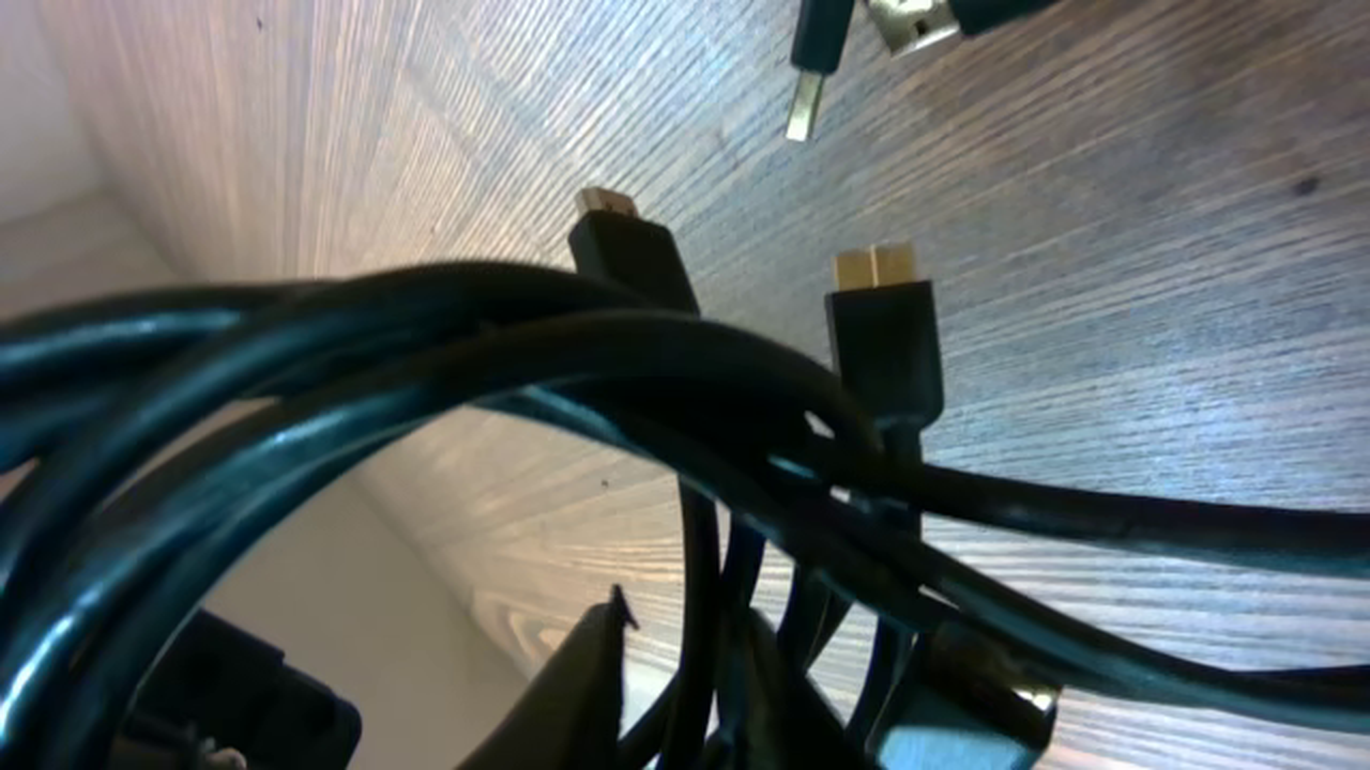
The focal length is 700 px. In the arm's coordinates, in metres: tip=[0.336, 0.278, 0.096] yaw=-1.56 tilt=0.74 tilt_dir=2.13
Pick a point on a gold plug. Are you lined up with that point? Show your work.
Gold plug: at (878, 266)
Going straight down, the gripper lands at: (698, 611)
Error right in the image ≈ -0.004 m
Error up in the image ≈ 0.031 m
Image right, in the arm's axes = (cos(yaw), sin(yaw)) = (cos(-1.56), sin(-1.56)) = (0.011, -1.000)
Image up, in the arm's axes = (-sin(yaw), cos(yaw)) = (1.000, 0.011)
Move = error right * image right + error up * image up = -0.004 * (0.011, -1.000) + 0.031 * (1.000, 0.011) = (0.031, 0.004) m
Target = tip + move = (0.336, 0.278) + (0.031, 0.004) = (0.367, 0.282) m
Length of the move = sqrt(0.031^2 + 0.004^2) = 0.031 m
Lined up (within 0.02 m)? 0.031 >= 0.02, so no
